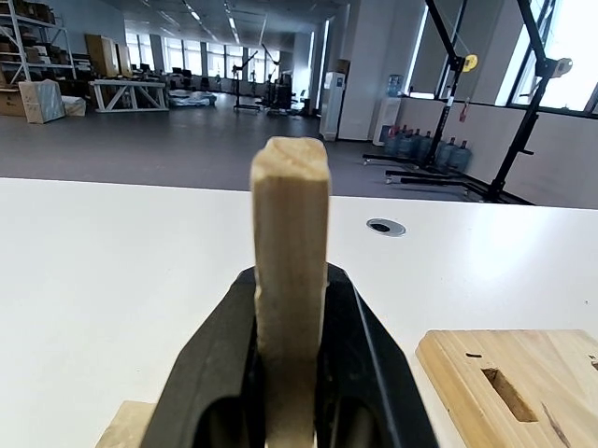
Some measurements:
> Camera-to-point at (286, 144) range? A rough figure will do.
The point at (286, 144) sits about 0.06 m away.
> Which is the more faraway one, the short crossbar at pixel (291, 215) or the point at (416, 252)?
The point at (416, 252) is farther.
> The point at (127, 350) is it farther from camera than the point at (531, 403)?
yes
> So how far away from us is the point at (447, 210) in this picture? A rough figure will do.
Around 0.51 m.
> How far away from the viewer does the point at (80, 414) sit? A rough figure will do.
Roughly 0.16 m.
